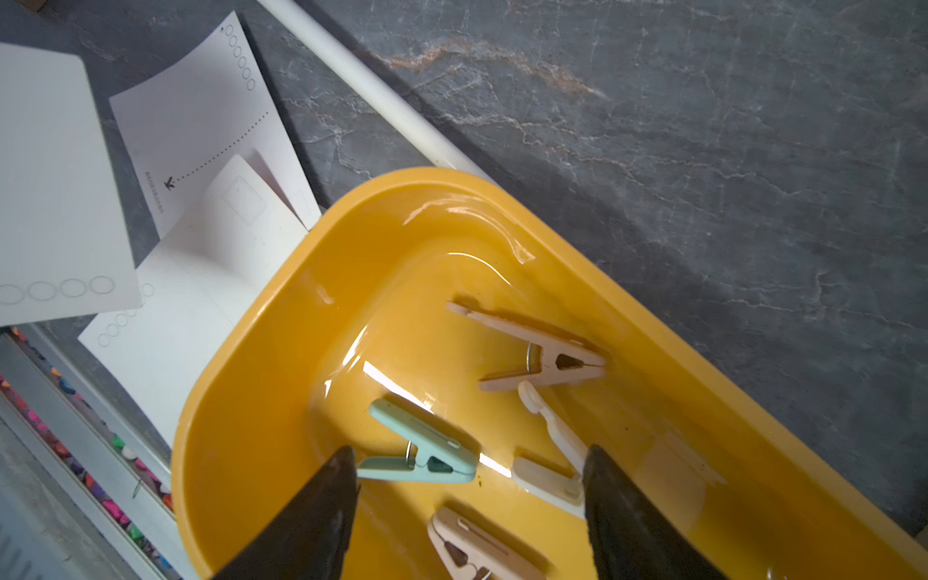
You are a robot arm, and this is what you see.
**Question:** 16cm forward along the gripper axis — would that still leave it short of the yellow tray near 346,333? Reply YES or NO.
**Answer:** NO

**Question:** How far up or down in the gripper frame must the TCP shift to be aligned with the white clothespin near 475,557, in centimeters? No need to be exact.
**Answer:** down by 8

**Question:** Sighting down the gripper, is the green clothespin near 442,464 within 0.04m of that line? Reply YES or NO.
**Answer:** NO

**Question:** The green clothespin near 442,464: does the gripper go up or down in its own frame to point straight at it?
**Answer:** down

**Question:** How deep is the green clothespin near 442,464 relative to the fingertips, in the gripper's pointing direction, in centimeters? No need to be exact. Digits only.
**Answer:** 4

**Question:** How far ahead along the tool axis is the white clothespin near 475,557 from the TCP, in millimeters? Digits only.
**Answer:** 18

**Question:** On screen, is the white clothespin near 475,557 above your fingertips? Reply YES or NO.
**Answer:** NO

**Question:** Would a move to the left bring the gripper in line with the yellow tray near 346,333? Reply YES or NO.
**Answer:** YES

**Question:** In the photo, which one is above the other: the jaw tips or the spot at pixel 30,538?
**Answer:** the jaw tips

